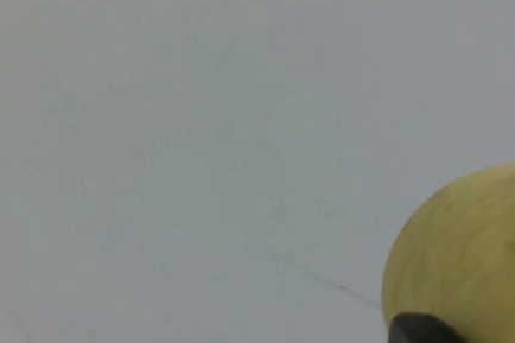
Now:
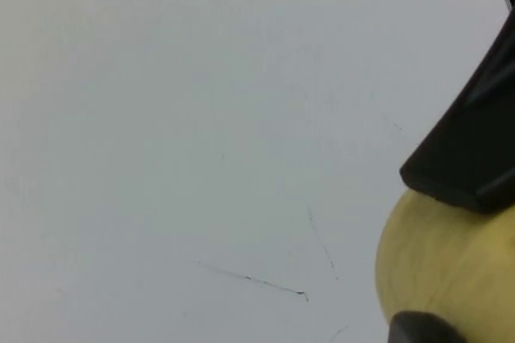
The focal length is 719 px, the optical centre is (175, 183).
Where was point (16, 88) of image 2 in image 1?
[157, 71]
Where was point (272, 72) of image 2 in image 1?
[406, 92]
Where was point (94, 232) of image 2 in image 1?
[207, 220]
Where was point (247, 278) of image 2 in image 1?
[347, 291]
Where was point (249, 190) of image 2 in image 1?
[364, 205]
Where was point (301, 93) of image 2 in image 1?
[433, 116]
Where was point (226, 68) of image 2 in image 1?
[361, 81]
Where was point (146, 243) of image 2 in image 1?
[255, 240]
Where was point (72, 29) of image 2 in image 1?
[220, 22]
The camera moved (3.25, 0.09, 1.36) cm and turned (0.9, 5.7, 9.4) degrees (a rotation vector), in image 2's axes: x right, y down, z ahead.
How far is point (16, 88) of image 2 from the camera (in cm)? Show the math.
Same point in image 1: (157, 71)
Lens distortion: small
Without the rotation = (157, 71) rotated by (-0.9, -5.7, -9.4) degrees = (68, 92)
Parallax in x = 68 - 16 = 52 px
Pixels from centre = 68 - 175 = -107 px
Depth = (focal length * move right - pixels from centre * move ahead) / parallax = (719 * 3.25 - (-107) * 1.36) / 52 = (2336.75 - (-145.52)) / 52 = 2482.27 / 52 = 47.7 cm
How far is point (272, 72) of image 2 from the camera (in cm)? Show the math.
Same point in image 1: (406, 92)
Lens distortion: small
Without the rotation = (406, 92) rotated by (-0.9, -5.7, -9.4) degrees = (313, 76)
Parallax in x = 313 - 272 = 41 px
Pixels from centre = 313 - 175 = 138 px
Depth = (focal length * move right - pixels from centre * move ahead) / parallax = (719 * 3.25 - 138 * 1.36) / 41 = (2336.75 - 187.68) / 41 = 2149.07 / 41 = 52.4 cm
